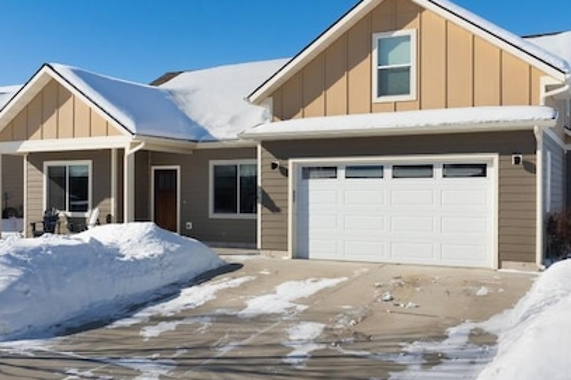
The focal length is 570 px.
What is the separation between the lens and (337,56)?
42.1 ft

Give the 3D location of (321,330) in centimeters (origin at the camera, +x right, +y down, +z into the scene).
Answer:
(46, 178, 742)

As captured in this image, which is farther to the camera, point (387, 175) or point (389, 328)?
point (387, 175)

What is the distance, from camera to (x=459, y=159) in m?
11.2

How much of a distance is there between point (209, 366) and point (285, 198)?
6.89 metres

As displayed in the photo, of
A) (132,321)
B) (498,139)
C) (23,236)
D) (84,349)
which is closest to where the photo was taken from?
(84,349)

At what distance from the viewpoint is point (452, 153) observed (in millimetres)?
11188

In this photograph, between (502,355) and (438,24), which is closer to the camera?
(502,355)

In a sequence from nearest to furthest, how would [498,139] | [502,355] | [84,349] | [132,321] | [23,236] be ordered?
[502,355] → [84,349] → [132,321] → [498,139] → [23,236]

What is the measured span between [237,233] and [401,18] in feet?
22.8

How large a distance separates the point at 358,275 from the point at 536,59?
535 centimetres

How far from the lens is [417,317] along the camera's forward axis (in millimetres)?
7883

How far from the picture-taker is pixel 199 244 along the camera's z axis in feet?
39.9

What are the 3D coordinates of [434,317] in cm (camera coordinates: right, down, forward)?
(200, 171, 786)

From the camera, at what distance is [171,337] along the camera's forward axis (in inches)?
289

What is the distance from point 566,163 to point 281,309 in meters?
11.2

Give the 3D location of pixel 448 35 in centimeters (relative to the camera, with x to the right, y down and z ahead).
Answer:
(339, -322, 1177)

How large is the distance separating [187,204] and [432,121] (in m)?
7.58

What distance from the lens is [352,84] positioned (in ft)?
41.8

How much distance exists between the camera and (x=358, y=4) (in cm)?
1235

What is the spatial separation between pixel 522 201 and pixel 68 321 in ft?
26.4

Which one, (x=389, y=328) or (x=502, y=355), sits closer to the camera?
(x=502, y=355)

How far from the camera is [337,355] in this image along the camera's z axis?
6.43 m
